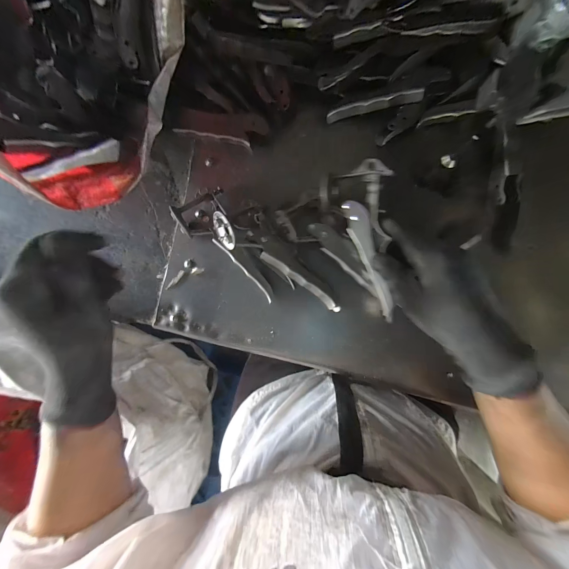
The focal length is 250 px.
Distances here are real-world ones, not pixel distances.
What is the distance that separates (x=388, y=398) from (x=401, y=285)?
195 millimetres

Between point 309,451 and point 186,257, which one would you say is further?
point 186,257

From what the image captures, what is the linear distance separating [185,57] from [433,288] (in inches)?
14.75

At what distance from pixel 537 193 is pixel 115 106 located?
2.074ft

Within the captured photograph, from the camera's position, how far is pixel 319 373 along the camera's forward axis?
40.0 cm

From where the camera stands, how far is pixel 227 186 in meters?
0.317

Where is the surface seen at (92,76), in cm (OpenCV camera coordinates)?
(-19.8, -21.5, 25.7)

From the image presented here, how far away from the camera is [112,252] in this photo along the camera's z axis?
0.340 meters

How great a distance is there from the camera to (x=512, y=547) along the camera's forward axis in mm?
173

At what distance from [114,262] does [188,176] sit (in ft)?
0.503

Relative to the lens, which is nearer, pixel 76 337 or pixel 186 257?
pixel 76 337

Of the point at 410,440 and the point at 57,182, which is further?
the point at 410,440

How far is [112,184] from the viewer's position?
0.278 m

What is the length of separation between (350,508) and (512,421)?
0.499 ft

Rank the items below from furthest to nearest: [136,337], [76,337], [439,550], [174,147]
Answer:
1. [136,337]
2. [174,147]
3. [76,337]
4. [439,550]

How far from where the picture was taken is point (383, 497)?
0.190m

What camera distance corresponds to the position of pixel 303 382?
38.9cm

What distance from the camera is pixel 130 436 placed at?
54.3 cm

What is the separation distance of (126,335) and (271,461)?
860mm

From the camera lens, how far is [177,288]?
0.330 metres

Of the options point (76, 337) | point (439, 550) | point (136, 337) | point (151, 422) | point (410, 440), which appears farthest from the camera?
point (136, 337)

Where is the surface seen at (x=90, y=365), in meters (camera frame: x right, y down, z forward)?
(-0.151, 0.063, 0.194)

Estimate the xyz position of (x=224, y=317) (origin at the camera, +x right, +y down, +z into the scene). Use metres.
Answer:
(-0.078, 0.043, 0.324)
